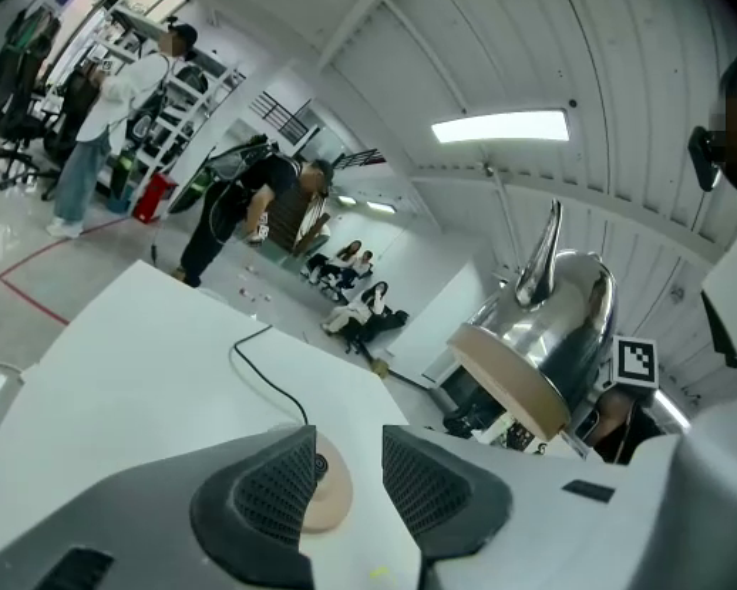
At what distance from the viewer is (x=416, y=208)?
182.70 inches

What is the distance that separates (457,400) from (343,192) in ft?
20.524

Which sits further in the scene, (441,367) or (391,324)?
(441,367)

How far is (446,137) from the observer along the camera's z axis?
1.769m

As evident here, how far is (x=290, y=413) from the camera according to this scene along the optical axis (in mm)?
316

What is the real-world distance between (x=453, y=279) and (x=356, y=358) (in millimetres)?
2010

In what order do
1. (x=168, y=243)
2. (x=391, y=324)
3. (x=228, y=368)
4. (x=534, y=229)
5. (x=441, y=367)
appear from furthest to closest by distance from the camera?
1. (x=441, y=367)
2. (x=391, y=324)
3. (x=534, y=229)
4. (x=168, y=243)
5. (x=228, y=368)

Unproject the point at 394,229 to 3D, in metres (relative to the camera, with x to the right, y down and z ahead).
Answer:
(0.625, -1.547, 5.054)

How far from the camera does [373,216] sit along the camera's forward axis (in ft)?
19.279

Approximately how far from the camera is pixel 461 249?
3622mm

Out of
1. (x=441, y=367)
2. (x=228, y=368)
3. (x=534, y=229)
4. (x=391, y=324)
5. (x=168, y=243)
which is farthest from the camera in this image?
(x=441, y=367)

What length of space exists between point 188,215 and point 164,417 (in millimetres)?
3891

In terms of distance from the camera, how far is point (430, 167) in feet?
10.061

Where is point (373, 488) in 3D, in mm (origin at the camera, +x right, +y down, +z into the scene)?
(15, 332, 287)

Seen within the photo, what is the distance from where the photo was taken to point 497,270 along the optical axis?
12.563 feet

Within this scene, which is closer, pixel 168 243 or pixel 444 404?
pixel 168 243

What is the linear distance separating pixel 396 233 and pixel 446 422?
3.932 meters

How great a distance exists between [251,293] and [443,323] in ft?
10.314

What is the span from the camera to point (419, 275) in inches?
153.01

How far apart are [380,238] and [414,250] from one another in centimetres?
120.6

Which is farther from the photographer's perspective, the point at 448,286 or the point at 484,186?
the point at 448,286

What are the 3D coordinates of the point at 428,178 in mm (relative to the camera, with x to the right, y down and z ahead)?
(891, -1712, 2985)

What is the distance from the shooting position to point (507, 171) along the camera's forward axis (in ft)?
6.660
